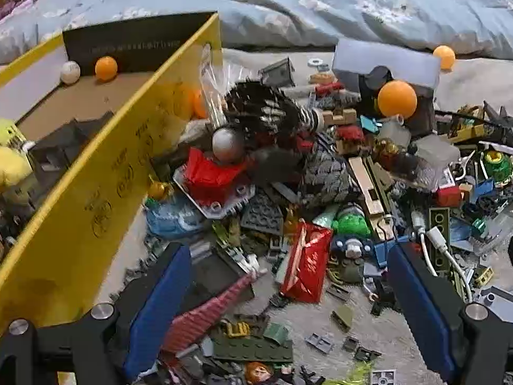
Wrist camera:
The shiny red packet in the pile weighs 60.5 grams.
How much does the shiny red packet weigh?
60.5 grams.

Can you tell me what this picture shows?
A gripper is held over a messy pile of toy bricks and small odds and ends, with a yellow-sided box on the left and floral fabric in the background.

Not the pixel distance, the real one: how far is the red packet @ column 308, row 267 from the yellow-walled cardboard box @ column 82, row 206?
~15.2 centimetres

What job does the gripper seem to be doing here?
Apparently picking up or sorting toy pieces.

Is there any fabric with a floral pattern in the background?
Yes, there is.

